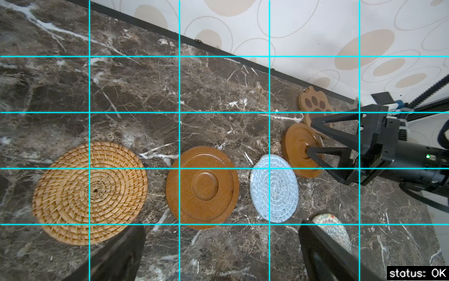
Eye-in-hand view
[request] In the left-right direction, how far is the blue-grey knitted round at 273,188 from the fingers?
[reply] 9.2 centimeters to the right.
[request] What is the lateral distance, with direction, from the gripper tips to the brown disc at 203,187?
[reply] 2.7 centimeters to the left.
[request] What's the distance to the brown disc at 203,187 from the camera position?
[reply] Roughly 23.1 centimeters.
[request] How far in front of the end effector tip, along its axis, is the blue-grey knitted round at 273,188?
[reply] Roughly 15.0 centimeters.
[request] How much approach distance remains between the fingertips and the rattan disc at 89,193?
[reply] Roughly 7.7 centimeters.
